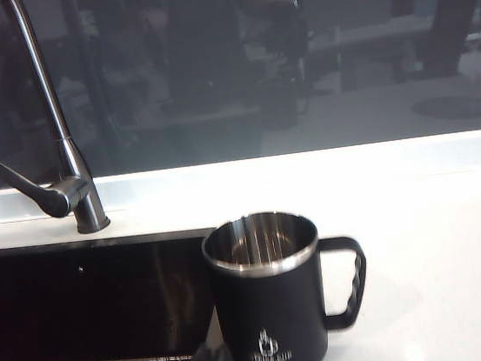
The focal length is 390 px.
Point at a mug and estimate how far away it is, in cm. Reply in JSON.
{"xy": [263, 256], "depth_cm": 31.7}
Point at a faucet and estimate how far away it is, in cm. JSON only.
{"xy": [74, 193], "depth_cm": 53.7}
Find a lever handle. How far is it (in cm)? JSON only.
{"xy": [58, 199], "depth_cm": 51.4}
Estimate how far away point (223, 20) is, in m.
0.554
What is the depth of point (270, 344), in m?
0.271
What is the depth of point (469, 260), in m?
0.397
